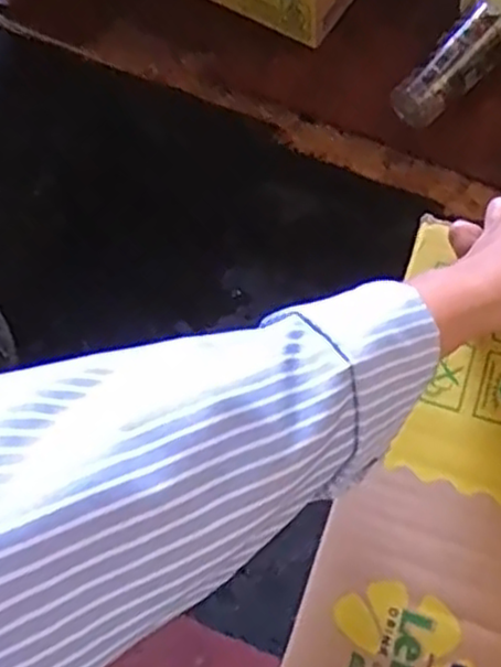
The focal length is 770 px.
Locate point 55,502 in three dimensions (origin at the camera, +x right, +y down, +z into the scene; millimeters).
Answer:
(-53, 46, 230)

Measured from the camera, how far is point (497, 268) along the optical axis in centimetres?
35.6

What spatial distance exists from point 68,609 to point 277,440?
82 mm

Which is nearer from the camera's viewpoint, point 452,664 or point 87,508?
point 87,508

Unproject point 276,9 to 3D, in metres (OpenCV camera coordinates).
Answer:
(0.021, -0.279, 0.635)

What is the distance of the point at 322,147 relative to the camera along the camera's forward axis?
2.044 feet

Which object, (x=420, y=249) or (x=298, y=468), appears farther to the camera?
(x=420, y=249)

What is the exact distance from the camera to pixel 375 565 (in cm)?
38.6

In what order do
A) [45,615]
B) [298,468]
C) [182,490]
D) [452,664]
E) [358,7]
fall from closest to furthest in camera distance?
[45,615] < [182,490] < [298,468] < [452,664] < [358,7]

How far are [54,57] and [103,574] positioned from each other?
0.524 meters

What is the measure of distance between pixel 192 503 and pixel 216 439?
0.021m

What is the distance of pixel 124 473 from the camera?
0.800 ft

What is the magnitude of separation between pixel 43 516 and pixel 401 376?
0.148 meters

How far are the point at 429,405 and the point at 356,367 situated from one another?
124 mm

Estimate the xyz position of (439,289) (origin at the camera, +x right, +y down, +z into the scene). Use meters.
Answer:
(0.084, -0.019, 0.338)

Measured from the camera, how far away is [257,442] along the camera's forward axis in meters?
0.271

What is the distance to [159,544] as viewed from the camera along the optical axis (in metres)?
0.249

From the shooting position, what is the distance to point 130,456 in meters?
0.247

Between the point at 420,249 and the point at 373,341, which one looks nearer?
the point at 373,341

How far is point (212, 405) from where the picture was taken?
267 millimetres

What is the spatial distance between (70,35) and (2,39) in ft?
0.242

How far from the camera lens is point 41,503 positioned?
0.748ft

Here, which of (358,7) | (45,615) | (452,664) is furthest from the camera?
(358,7)
